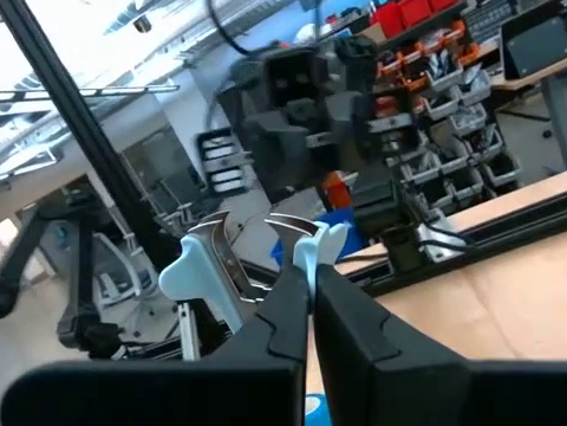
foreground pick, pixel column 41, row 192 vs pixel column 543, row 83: pixel column 543, row 83
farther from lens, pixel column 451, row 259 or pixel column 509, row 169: pixel column 509, row 169
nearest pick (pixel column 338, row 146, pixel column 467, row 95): pixel column 338, row 146
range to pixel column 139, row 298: 3.38 m
